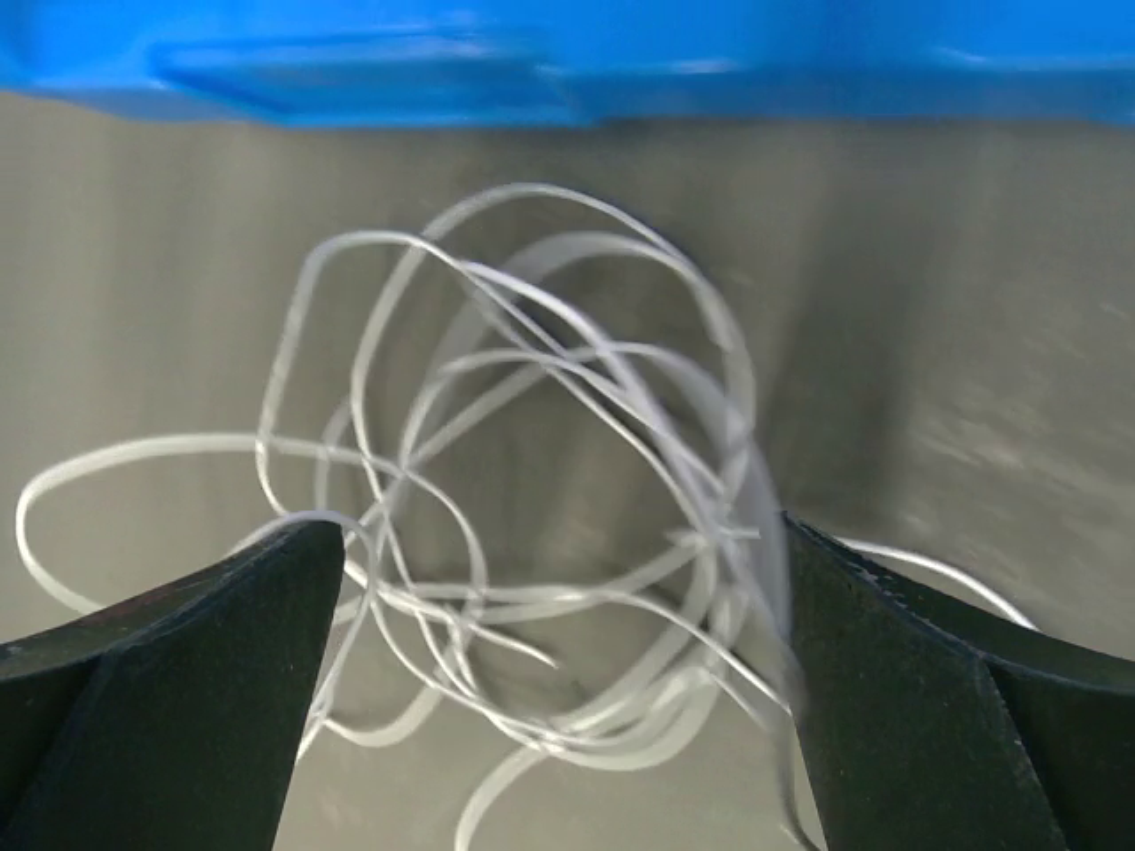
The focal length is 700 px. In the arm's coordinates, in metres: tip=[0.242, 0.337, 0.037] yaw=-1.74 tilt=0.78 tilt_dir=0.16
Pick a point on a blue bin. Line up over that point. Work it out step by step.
Blue bin: pixel (302, 62)
Spot straight below the gripper: (581, 500)
Offset right in the image ~ -0.032 m
Offset up in the image ~ 0.085 m
Image right, in the arm's axes = (cos(yaw), sin(yaw)) = (cos(-1.74), sin(-1.74)) = (-0.168, -0.986)
Image up, in the arm's axes = (-sin(yaw), cos(yaw)) = (0.986, -0.168)
Move = offset right * image right + offset up * image up = -0.032 * (-0.168, -0.986) + 0.085 * (0.986, -0.168) = (0.089, 0.017) m
Target = tip + move = (0.242, 0.337) + (0.089, 0.017) = (0.331, 0.354) m
Distance to move = sqrt(0.089**2 + 0.017**2) = 0.091 m
Lined up before moving (within 0.02 m)? 0.091 >= 0.02, so no
